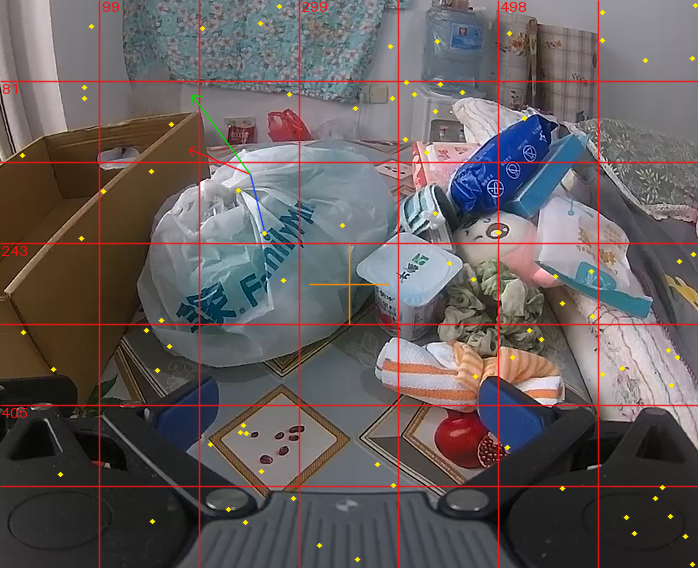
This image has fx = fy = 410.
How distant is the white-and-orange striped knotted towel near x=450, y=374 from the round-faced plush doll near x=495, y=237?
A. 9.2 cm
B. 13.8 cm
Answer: B
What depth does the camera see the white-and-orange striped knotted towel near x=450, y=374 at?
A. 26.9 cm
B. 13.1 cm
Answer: A
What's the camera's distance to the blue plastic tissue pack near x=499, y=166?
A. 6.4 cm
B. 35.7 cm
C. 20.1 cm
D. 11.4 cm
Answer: B
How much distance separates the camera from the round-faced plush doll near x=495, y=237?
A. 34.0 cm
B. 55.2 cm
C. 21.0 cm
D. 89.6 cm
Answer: A
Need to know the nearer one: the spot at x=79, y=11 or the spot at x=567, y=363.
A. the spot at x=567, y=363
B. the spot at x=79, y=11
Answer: A
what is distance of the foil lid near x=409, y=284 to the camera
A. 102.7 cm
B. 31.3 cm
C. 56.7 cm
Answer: B
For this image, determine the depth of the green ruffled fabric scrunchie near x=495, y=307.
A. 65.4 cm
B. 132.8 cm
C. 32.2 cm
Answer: C
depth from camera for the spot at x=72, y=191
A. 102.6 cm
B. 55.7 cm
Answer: B
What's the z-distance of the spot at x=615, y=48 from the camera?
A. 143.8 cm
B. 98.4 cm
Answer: A
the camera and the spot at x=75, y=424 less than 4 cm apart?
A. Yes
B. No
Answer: B
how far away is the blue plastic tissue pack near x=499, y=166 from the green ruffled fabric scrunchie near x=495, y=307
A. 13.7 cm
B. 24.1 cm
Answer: A
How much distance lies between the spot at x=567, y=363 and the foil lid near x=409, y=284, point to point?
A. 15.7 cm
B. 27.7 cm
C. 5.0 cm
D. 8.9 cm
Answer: A
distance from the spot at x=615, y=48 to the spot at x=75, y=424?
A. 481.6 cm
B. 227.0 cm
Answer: B
